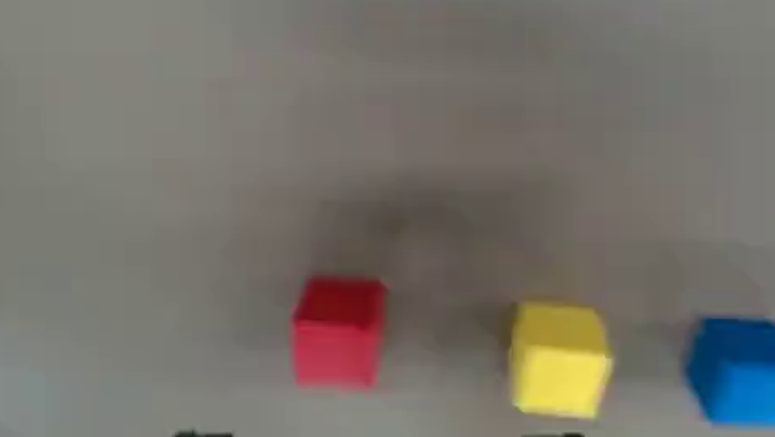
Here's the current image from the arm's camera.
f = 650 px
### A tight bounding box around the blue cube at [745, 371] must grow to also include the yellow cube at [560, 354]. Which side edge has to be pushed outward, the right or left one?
left

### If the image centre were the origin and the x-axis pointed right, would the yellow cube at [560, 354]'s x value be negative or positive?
positive

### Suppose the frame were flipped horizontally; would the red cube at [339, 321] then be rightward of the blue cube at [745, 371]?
yes

